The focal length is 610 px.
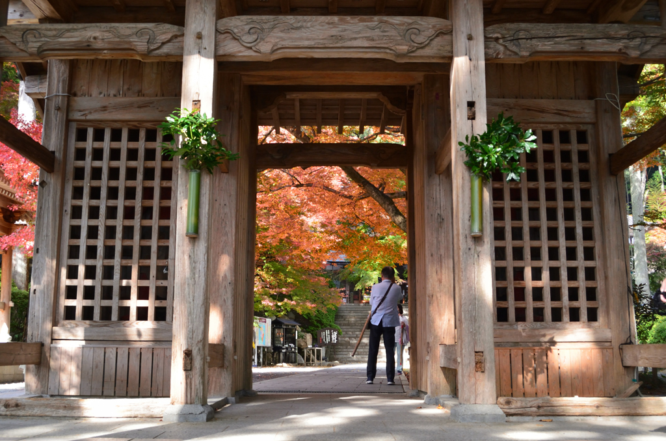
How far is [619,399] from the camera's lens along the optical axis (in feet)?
14.8

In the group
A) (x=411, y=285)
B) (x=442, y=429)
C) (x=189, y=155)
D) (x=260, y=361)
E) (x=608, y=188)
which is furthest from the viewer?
(x=260, y=361)

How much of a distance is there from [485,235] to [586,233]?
2243mm

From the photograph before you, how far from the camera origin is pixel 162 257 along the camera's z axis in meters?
6.29

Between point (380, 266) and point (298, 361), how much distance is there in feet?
13.1

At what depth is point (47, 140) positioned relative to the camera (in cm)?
636

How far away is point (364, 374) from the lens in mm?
12258

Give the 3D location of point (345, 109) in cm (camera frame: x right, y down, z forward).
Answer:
(18, -165, 913)

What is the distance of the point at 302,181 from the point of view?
1191cm

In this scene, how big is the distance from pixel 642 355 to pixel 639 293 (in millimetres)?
3359

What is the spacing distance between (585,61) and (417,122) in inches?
74.2

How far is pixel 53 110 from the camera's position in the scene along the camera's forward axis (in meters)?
6.39

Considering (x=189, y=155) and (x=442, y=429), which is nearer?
(x=442, y=429)

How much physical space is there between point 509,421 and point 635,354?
6.60 ft

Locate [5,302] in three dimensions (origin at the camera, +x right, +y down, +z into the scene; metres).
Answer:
(-5.97, 1.50, 11.17)

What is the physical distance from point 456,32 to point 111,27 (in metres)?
2.84

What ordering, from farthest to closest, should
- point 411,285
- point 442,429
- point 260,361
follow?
point 260,361 → point 411,285 → point 442,429

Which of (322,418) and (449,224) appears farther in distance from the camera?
(449,224)

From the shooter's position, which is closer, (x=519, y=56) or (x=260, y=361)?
(x=519, y=56)

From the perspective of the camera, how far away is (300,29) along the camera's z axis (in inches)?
198

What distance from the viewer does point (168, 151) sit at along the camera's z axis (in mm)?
4820

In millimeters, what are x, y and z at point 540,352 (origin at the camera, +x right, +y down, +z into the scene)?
(2013, 1276, 5934)

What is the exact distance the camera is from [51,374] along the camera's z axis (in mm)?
6035
